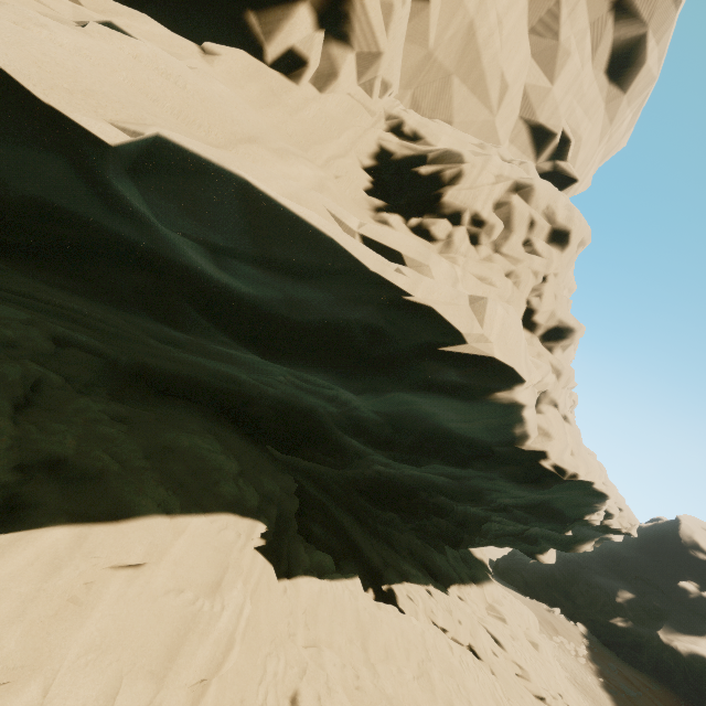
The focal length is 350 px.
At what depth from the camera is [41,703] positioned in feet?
13.0

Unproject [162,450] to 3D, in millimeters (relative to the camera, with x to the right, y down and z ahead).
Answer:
(-4536, 2327, 8414)

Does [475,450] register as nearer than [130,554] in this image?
No

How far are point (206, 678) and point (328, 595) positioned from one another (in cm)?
519

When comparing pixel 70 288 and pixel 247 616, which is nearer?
pixel 70 288

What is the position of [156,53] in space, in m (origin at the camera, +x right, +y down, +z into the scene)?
(-2.24, -3.40, 4.01)

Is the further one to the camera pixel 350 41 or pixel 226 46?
pixel 350 41

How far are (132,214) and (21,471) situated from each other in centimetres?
577

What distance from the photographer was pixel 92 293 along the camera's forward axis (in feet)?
14.7

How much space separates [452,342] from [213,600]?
19.2ft

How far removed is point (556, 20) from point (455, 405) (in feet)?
62.8

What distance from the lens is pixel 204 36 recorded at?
7.05m

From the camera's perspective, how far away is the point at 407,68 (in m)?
12.7

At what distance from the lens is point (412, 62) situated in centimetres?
1261

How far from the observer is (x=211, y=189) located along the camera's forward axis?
2.28 m

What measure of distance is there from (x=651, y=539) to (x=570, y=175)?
188 ft

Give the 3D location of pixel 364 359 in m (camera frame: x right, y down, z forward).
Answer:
(0.16, 0.08, 4.88)

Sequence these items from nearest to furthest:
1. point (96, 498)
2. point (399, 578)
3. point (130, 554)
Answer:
point (130, 554) → point (96, 498) → point (399, 578)

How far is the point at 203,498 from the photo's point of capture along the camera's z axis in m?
7.62

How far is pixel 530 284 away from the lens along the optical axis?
27.6 feet

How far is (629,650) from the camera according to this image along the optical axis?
3831 centimetres

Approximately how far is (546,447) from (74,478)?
10174 mm

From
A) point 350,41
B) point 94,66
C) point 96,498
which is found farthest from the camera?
point 350,41
